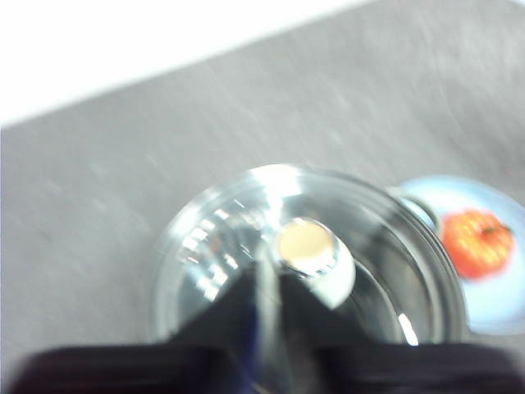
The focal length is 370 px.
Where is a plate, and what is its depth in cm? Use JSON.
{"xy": [500, 304], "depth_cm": 41.3}
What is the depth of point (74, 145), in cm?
61.0
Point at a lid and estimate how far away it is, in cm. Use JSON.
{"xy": [214, 238], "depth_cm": 34.2}
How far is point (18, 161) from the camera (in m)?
0.591
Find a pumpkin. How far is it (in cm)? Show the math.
Position in the image: (477, 241)
Edge pixels: (464, 210), (496, 274)
Apparent size = √((496 − 464)² + (274 − 210)²) = 72 px
Physical size ≈ 7.5 cm
Distance from the camera = focal length × physical size ÷ apparent size = 370 × 7.5 ÷ 72 = 38.5 cm
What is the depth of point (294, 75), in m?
0.707
